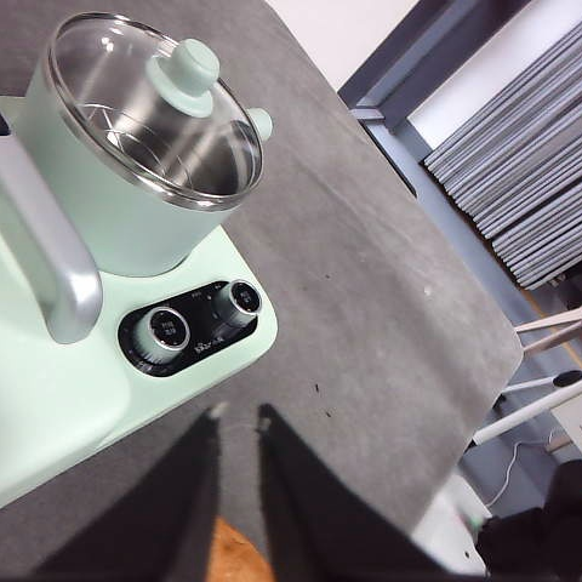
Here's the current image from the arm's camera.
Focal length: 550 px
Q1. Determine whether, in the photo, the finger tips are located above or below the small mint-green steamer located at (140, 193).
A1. In the photo, the finger tips are below the small mint-green steamer located at (140, 193).

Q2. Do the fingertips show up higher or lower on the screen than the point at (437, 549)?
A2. The fingertips are higher in the picture.

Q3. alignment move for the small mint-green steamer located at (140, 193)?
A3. In the wrist camera view, aligning the jaws with the small mint-green steamer located at (140, 193) takes a move of 59 mm left and 13 mm up.

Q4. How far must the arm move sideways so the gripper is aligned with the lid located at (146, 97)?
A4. To line the gripper up with the lid located at (146, 97), it needs to move 60 mm left.

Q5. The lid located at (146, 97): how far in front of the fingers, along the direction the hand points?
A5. The approach-axis offset between the TCP and the lid located at (146, 97) is 263 mm.

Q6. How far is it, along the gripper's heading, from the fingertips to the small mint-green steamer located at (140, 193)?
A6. Looking down the gripper's axis, the fingertips are behind the small mint-green steamer located at (140, 193) by 212 mm.

